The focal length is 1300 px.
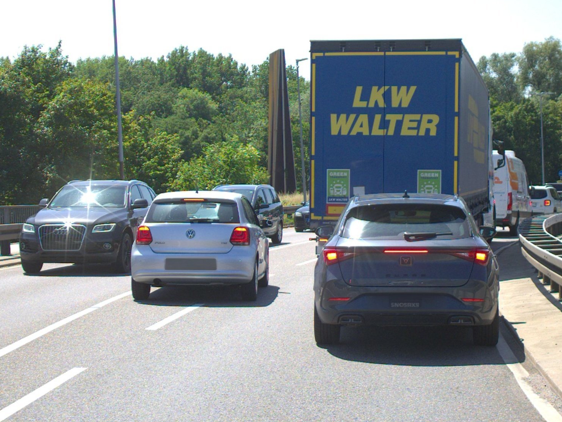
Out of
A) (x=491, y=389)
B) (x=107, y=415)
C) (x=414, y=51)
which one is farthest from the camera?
(x=414, y=51)

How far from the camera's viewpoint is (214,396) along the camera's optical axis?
952cm

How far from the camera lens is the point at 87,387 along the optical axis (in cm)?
977

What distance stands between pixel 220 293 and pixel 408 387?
7.04m

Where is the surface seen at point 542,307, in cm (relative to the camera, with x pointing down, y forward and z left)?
(113, 1540, -309)

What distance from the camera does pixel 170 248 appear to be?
54.9ft

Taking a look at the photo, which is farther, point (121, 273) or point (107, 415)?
point (121, 273)

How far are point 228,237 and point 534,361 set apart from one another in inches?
244

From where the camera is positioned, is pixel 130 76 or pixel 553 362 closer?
pixel 553 362

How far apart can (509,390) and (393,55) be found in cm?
1293

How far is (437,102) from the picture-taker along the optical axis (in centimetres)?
2192

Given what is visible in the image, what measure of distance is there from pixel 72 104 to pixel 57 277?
22958 millimetres

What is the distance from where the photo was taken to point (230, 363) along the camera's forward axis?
36.6 feet

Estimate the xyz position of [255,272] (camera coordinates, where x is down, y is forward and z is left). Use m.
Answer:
(0.78, 16.75, 0.33)

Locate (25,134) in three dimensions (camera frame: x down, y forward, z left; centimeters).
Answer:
(-256, 4394, 864)

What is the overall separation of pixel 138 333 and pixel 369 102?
9.86 meters

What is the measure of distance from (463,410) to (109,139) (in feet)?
120

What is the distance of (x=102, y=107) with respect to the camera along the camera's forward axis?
46.2 meters

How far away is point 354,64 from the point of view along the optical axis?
2219 centimetres

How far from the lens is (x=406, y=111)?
72.3 ft

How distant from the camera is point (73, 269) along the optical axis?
23380mm

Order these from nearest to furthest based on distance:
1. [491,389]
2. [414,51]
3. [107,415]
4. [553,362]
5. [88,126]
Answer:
[107,415]
[491,389]
[553,362]
[414,51]
[88,126]

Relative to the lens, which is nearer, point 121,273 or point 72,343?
point 72,343
